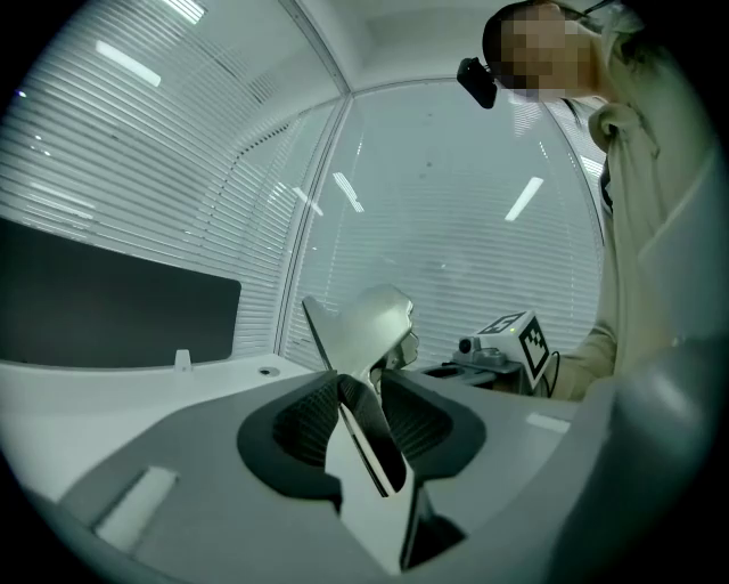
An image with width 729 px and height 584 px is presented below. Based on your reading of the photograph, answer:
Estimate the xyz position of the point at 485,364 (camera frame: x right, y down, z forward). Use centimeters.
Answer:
(13.1, 8.0, 15.5)

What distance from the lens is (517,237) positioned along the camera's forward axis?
16.65 inches

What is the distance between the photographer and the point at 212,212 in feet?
1.235

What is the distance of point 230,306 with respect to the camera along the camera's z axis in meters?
0.427

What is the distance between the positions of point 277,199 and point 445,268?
67.7 cm

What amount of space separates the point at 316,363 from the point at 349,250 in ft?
1.477

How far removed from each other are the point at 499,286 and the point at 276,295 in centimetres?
79.3

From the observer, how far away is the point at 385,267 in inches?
22.58

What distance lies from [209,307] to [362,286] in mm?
471

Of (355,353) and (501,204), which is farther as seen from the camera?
(501,204)

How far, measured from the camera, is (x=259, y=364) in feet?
1.640

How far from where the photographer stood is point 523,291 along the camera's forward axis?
40.1 centimetres

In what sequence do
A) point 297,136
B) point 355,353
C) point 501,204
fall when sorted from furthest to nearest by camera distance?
1. point 297,136
2. point 501,204
3. point 355,353

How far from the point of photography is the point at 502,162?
454mm

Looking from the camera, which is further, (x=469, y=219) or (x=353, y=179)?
(x=353, y=179)

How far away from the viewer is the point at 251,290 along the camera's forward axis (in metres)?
0.550

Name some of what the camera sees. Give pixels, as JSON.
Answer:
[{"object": "plate", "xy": [362, 324]}]

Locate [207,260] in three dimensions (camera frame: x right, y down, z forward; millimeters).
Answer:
(-453, -87, 391)
